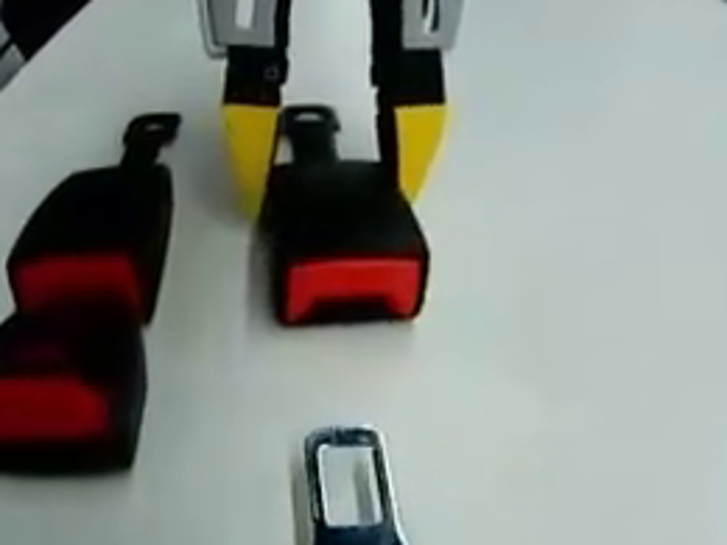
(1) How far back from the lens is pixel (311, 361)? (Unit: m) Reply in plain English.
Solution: From where the picture was taken, pixel (311, 361) is about 0.192 meters away.
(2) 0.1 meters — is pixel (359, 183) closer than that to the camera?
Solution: nope
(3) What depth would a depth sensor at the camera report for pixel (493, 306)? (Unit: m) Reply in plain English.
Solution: The distance between the lens and pixel (493, 306) is 0.220 meters.
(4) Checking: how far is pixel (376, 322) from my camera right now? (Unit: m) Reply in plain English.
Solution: Pixel (376, 322) sits 0.207 meters from the camera.
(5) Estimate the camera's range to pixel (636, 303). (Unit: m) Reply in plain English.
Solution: Pixel (636, 303) has a depth from the camera of 0.233 meters.
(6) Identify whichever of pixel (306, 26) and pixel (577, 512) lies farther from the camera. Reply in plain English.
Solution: Of pixel (306, 26) and pixel (577, 512), the more distant from the viewpoint is pixel (306, 26).
